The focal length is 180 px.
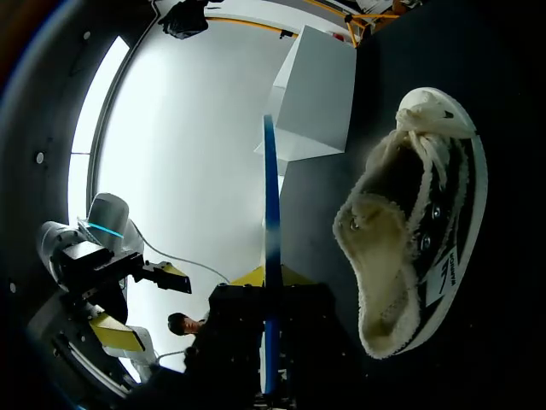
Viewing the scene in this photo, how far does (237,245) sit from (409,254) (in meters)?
1.645

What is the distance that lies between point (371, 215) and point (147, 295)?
2139 mm

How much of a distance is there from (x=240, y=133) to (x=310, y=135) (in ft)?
4.173

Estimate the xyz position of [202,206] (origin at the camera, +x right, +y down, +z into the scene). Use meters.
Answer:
(-0.621, 0.025, 1.484)

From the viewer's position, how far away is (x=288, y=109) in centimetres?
28.0

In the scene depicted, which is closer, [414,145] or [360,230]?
[414,145]

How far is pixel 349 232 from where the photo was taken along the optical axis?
0.126m

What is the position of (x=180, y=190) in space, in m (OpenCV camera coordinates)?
(-0.812, -0.116, 1.413)

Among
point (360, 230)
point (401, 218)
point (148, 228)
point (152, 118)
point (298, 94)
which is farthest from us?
point (148, 228)

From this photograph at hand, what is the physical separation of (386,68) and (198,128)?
4.846ft

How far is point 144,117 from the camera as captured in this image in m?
1.202

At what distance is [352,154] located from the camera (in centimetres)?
29.0

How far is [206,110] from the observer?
1.326 meters

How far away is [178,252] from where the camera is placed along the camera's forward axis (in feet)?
4.900

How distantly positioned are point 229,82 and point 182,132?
24.21 inches

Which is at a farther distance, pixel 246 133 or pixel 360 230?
pixel 246 133

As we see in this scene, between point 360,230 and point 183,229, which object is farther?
point 183,229

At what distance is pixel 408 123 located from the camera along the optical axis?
85 mm

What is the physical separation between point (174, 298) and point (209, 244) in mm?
748

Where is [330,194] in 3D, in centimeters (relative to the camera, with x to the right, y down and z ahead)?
(11.2, -1.8, 34.3)

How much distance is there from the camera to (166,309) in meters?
1.450

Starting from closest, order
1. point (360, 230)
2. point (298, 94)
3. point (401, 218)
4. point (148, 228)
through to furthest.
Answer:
point (401, 218)
point (360, 230)
point (298, 94)
point (148, 228)

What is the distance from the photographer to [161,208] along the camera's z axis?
4.582 feet
